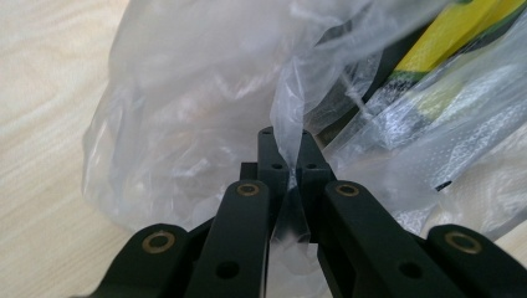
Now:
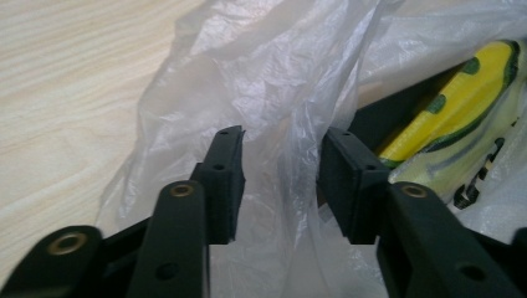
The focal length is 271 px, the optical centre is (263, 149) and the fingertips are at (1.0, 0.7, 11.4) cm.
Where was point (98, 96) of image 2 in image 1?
[58, 5]
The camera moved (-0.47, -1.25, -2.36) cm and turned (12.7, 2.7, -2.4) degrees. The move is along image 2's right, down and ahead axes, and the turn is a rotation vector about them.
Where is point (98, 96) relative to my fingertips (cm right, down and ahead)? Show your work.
In image 1: (58, 5)
Lens distortion: small
Corrected for the turn = (58, 5) rotated by (-12.7, -2.7, 2.4) degrees = (62, 63)
Disparity in x = 62 - 98 = -36 px
Pixels from centre = 62 - 263 = -201 px
Depth = (focal length · move right - pixels from centre · move ahead) / disparity = (271 · (-0.47) - (-201) · (-2.36)) / (-36) = (-127.37 - 474.36) / (-36) = -601.73 / (-36) = 16.7 cm
Right of the camera = (x - centre x) · depth / focal length = (98 - 263) · 16.7 / 271 = -10.2 cm
Down from the camera = (y - centre y) · depth / focal length = (96 - 149) · 16.7 / 271 = -3.3 cm
Offset = (right, down, depth) - fingertips = (-10.2, -3.3, 16.7) - (1.0, 0.7, 11.4) = (-11.2, -4.0, 5.3) cm
Between the fingers? no
